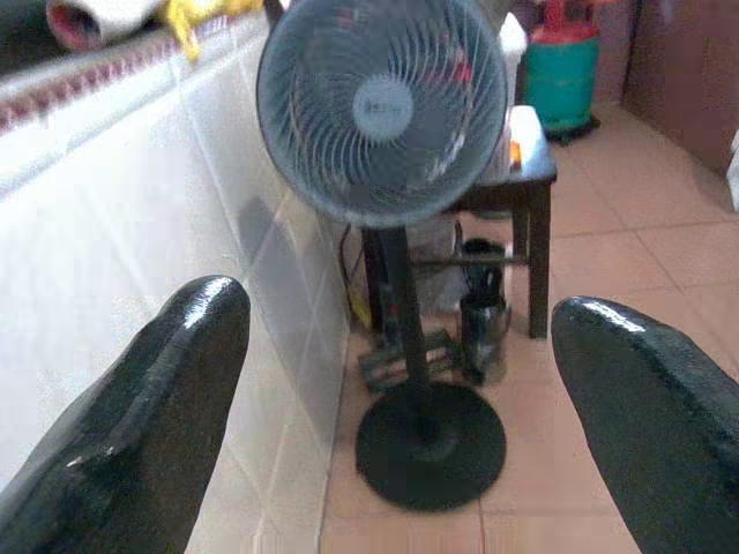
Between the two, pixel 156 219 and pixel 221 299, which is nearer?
pixel 221 299

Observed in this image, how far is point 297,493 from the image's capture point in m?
0.71

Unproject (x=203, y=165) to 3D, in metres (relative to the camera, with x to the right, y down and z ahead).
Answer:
(-0.185, -0.119, 0.511)

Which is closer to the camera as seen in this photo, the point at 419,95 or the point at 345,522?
the point at 419,95

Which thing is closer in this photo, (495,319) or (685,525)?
(685,525)

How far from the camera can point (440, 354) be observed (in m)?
1.04

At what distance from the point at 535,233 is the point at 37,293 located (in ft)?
2.68

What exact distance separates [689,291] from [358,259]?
0.79 meters

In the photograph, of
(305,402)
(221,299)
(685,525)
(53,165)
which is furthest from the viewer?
(305,402)

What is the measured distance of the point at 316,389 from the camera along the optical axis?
2.777 ft

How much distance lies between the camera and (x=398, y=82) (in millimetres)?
448

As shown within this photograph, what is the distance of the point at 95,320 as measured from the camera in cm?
33.9

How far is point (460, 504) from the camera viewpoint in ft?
2.63

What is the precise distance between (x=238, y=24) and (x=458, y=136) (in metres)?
0.38

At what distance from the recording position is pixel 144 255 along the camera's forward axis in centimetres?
39.8

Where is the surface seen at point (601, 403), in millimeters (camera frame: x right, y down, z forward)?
(41, 23, 84)

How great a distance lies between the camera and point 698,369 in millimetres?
67

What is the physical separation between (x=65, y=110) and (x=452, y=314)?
3.187ft

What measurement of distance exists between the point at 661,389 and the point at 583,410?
0.03 metres

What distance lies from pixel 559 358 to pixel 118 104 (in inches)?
16.02

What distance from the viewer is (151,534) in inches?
2.50

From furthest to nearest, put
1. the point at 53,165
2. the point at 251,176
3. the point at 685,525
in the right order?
the point at 251,176, the point at 53,165, the point at 685,525

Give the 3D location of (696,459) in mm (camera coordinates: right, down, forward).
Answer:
(42, 24, 60)
